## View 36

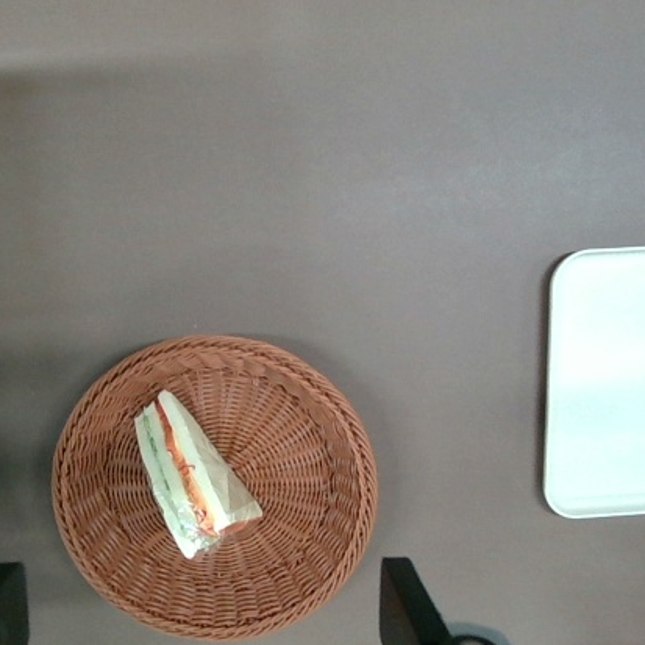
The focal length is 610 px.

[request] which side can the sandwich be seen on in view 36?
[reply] Left.
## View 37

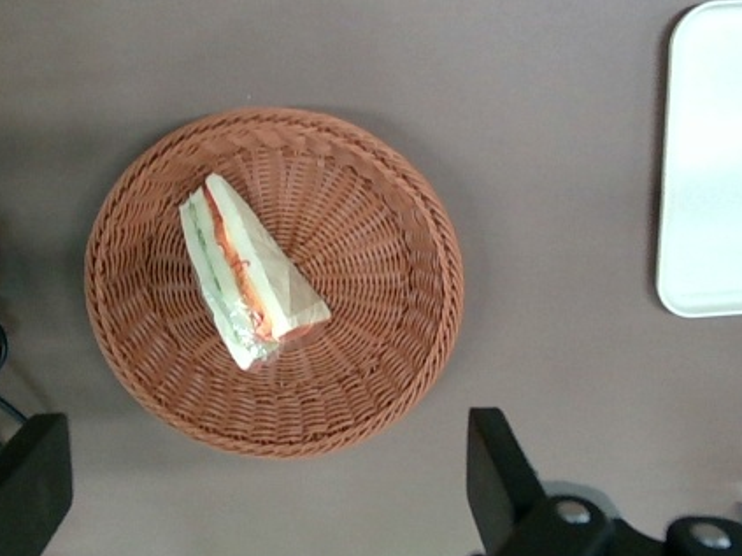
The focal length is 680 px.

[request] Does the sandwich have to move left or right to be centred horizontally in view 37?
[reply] Right.
